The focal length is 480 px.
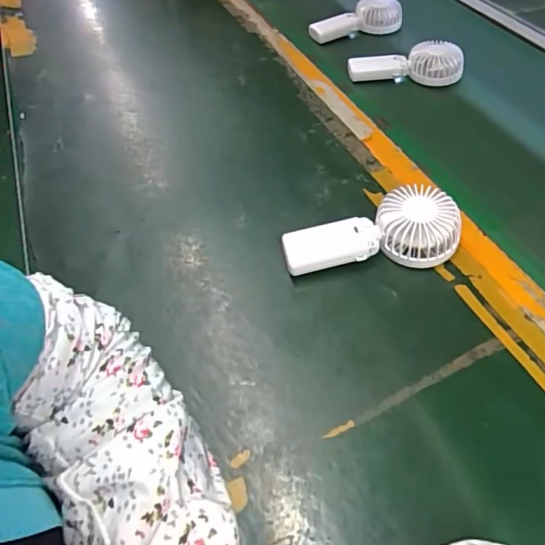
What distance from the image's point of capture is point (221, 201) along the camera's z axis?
1.838 feet

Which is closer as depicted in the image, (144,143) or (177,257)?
(177,257)

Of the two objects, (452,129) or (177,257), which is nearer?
(177,257)

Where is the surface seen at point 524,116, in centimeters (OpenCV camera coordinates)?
(37.5, -23.0, 64.6)

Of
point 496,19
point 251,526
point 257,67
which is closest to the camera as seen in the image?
point 251,526

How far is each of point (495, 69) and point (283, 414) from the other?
63.3 centimetres

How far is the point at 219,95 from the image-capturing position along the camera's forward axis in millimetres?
706

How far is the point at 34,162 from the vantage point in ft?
2.02

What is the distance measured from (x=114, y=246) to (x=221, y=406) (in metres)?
0.21

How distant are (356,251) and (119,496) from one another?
0.27m

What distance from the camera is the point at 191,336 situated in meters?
0.46

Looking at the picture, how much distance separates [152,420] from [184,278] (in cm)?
17.8

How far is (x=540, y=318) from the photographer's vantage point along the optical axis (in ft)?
1.45

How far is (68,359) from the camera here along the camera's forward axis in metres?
0.33

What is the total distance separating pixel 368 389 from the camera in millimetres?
418

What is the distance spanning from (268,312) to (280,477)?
138mm

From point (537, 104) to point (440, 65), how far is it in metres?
0.16

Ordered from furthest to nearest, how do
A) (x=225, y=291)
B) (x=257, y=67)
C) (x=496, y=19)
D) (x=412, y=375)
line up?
(x=496, y=19) → (x=257, y=67) → (x=225, y=291) → (x=412, y=375)

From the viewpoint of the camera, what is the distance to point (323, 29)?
0.78 m

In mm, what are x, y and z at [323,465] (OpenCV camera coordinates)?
(40, 139, 388)

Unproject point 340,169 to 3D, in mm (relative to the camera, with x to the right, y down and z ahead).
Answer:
(86, -130, 582)

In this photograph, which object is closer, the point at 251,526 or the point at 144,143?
the point at 251,526

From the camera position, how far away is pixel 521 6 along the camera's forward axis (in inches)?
34.02
